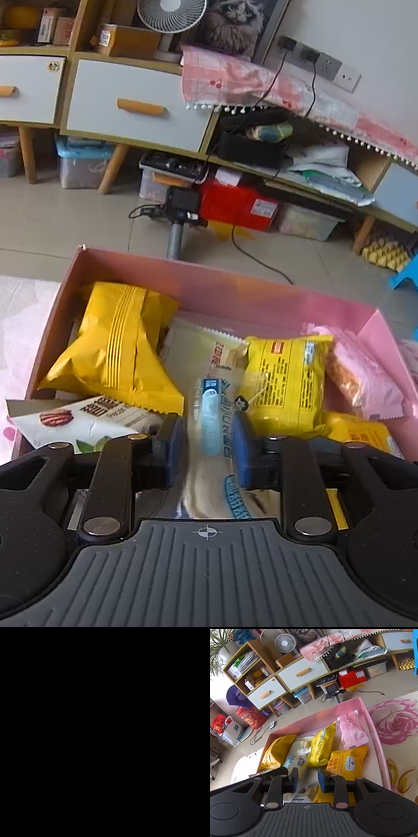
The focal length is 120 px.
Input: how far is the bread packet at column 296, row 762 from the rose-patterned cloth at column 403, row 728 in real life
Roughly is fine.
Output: 209 mm
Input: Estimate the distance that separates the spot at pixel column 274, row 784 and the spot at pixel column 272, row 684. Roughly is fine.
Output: 986 mm
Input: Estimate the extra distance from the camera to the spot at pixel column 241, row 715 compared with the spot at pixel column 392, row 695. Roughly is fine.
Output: 532 mm
